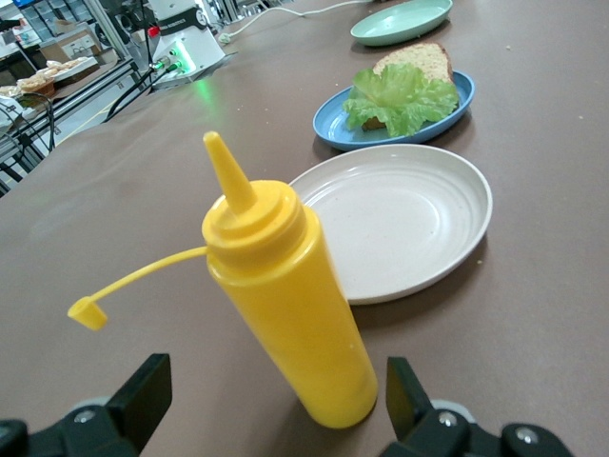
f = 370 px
> Setting something down next to the yellow squeeze bottle at [269, 262] but not between the lettuce and the yellow squeeze bottle at [269, 262], which side of the yellow squeeze bottle at [269, 262] should it go, right or left?
left
> Dragging the mouse pointer from the lettuce to the yellow squeeze bottle at [269, 262] in this image, which way would it move, right or left?
left
